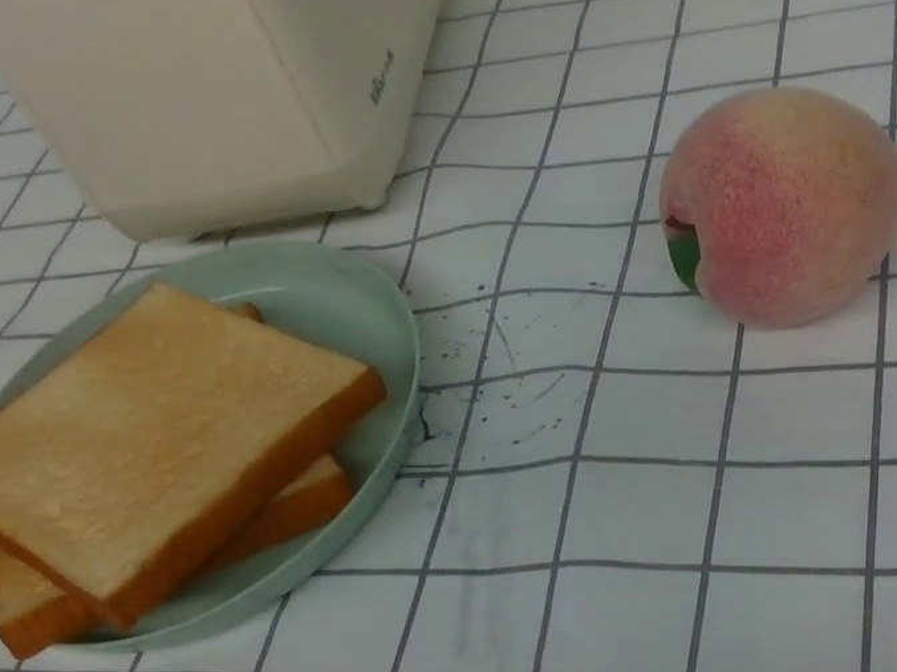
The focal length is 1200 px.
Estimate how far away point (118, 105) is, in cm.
46.0
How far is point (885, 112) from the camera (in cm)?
47.0
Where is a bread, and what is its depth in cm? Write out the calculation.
Location: (143, 436)
Opposite edges: (18, 557), (272, 327)
Size in pixels = √((272 − 18)² + (557 − 327)²) = 343 px
Physical size ≈ 11.5 cm
Distance from the camera = focal length × physical size / size in pixels = 1200 × 11.5 / 343 = 40.2 cm
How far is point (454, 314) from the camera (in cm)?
46.8
